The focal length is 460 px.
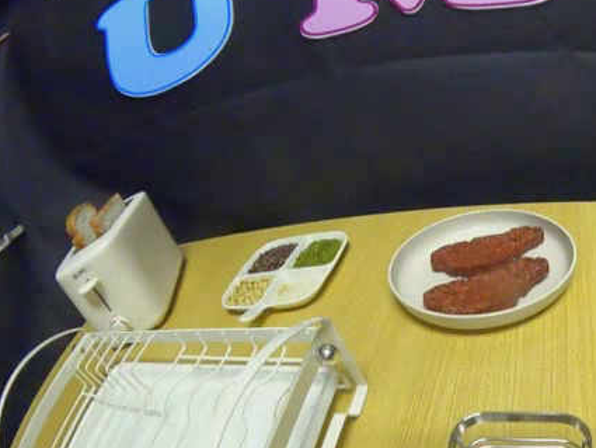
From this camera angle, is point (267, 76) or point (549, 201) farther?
point (267, 76)

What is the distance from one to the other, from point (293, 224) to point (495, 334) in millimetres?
502

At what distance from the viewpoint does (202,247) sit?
82.1 cm

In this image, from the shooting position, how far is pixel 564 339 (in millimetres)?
324

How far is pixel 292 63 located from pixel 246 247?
1.058 feet

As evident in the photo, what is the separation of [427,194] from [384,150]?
10.4 cm

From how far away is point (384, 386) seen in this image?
0.36 m

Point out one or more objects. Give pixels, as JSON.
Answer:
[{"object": "toaster", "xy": [119, 264]}]

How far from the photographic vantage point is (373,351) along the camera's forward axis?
1.338ft

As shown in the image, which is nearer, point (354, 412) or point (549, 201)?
point (354, 412)

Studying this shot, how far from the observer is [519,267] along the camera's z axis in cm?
41.2

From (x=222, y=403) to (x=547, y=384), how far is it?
298 millimetres

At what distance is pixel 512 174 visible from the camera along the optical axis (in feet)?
2.06

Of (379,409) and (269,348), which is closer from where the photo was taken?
(269,348)

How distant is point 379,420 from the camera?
329mm

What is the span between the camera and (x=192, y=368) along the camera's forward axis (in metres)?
0.48

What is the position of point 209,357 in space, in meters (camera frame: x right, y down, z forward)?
(-0.104, 0.148, 0.478)

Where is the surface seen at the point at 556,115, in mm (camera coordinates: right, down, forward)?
(331, -191, 563)
